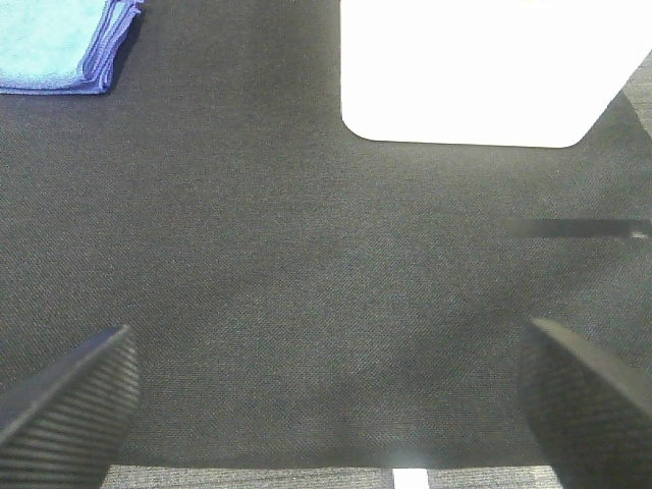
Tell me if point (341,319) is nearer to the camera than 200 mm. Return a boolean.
false
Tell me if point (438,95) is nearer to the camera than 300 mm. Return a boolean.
false
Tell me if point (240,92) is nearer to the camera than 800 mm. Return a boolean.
true
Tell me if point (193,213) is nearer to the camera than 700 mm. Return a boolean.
true
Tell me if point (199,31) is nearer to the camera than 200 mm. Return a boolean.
false
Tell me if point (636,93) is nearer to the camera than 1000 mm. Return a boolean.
true
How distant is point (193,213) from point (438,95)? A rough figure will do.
205 mm
